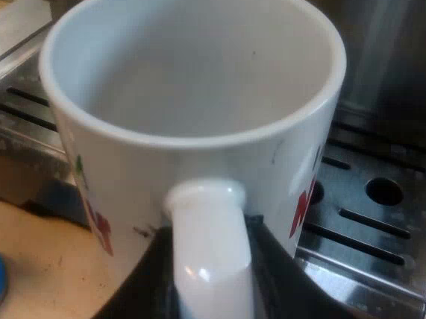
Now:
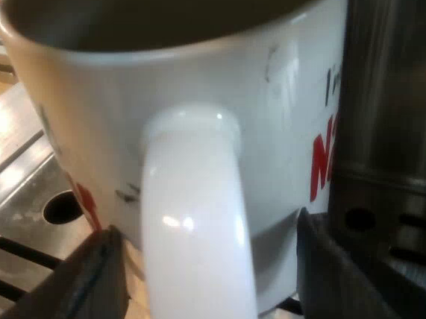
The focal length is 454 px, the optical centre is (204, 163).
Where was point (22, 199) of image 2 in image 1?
[24, 69]
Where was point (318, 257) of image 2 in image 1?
on the gripper
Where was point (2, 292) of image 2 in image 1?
[14, 114]
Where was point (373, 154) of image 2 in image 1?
hidden
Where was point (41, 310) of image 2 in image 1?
on the gripper
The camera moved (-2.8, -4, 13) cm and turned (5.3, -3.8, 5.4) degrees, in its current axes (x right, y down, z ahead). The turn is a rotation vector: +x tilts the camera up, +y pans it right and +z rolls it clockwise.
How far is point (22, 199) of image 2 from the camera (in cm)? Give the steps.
In image 1: (24, 69)
Lens distortion: small
With the camera's turn undone = (24, 69) rotated by (-5.3, 3.8, -5.4) degrees = (54, 129)
Disparity in y = 129 - 199 = -70 px
Pixels from centre = 129 - 163 = -34 px
Depth = (focal length · move down - pixels from centre · move ahead) / disparity = (454 · (-4) - (-34) · 13) / (-70) = (-1816 - (-442)) / (-70) = -1374 / (-70) = 19.6 cm
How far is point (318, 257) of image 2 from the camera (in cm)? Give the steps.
In image 1: it moves with the camera, so can't triangulate
Depth by eye ≈ 10.6 cm
